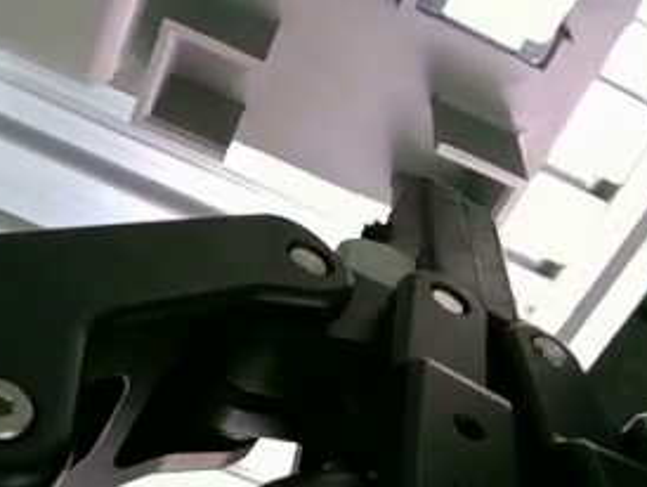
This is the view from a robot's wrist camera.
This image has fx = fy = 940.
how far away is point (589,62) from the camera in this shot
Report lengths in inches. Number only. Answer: 12.8
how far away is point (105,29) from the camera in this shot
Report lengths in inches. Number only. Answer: 7.4
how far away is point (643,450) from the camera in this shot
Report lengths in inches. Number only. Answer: 4.6
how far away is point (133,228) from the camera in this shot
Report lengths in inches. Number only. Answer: 4.1
